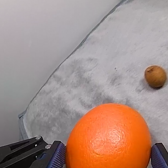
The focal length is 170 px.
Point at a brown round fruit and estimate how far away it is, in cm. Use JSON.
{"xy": [155, 76], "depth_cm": 18.4}
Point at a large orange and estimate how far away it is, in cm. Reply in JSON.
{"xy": [108, 148], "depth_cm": 10.4}
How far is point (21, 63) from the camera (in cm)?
32.0
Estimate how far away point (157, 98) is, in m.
0.186
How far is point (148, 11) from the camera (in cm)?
27.7
